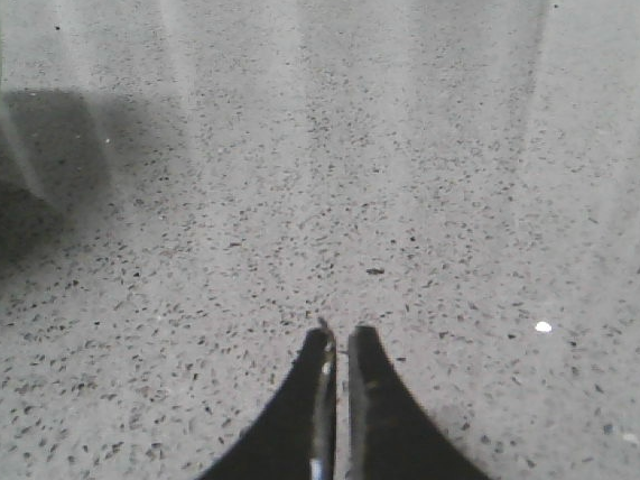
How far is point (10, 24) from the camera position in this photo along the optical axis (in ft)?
1.420

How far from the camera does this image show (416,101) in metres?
0.293

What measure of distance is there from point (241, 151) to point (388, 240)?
95mm

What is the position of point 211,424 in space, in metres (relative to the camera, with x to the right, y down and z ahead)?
(-0.029, 0.049, 0.151)

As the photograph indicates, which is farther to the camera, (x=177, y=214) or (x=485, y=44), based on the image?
(x=485, y=44)

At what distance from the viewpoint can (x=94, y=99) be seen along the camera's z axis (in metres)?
0.316

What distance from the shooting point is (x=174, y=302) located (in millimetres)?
187

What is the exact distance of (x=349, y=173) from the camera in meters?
0.243

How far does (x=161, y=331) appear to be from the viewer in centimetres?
17.7

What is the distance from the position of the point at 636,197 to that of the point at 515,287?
77 millimetres

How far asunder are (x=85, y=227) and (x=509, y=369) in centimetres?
16.6

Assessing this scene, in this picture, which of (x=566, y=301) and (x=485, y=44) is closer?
(x=566, y=301)

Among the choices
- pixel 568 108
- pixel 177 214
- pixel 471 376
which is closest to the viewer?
pixel 471 376

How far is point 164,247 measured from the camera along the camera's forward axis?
0.209m

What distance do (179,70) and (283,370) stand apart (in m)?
0.243

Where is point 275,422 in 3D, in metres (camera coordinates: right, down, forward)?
(-0.006, 0.026, 0.080)

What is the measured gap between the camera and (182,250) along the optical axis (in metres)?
0.207

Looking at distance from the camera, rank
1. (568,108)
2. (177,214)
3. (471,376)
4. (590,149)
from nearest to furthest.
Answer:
(471,376)
(177,214)
(590,149)
(568,108)

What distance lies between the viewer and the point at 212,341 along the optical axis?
6.81 inches

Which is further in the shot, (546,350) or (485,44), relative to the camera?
(485,44)

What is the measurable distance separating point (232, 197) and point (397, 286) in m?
0.085

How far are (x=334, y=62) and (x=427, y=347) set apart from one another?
229 mm

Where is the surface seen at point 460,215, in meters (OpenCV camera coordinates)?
(0.055, -0.009, 0.214)
